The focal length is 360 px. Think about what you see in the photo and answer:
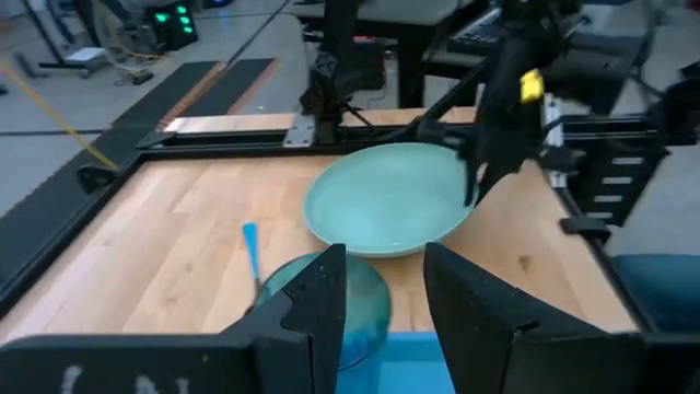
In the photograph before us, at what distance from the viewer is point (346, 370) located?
8.44 inches

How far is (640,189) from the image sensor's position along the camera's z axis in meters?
0.654

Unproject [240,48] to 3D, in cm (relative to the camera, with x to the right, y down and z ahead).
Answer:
(-131.7, -177.5, 412.7)

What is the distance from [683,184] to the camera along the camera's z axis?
1.705m

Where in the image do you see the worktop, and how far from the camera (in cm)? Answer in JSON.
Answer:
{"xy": [164, 241], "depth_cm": 51.4}

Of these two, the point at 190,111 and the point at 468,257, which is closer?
the point at 468,257

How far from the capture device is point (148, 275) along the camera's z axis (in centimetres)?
46.6

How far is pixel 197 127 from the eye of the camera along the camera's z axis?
0.767 meters

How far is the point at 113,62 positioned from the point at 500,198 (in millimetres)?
4867

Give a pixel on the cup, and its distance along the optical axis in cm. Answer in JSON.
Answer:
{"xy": [366, 312], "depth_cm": 23.1}

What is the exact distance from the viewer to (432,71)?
0.870m

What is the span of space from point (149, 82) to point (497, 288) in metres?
4.289

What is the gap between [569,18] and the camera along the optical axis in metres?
0.333

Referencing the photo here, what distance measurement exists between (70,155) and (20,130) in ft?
2.841

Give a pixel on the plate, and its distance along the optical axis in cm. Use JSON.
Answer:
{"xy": [389, 203], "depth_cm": 53.9}

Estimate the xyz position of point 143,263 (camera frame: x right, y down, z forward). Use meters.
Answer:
(-0.287, 0.086, 0.484)

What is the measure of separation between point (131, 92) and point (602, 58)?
4.004 meters

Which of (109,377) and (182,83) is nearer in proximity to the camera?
(109,377)

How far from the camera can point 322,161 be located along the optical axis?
2.125 feet

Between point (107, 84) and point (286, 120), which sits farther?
point (107, 84)
